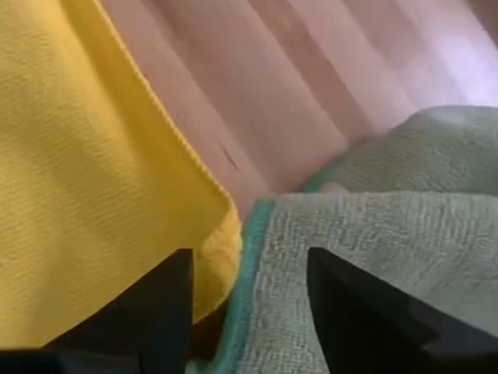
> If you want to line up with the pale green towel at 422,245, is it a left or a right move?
right
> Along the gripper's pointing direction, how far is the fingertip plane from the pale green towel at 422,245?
11 mm
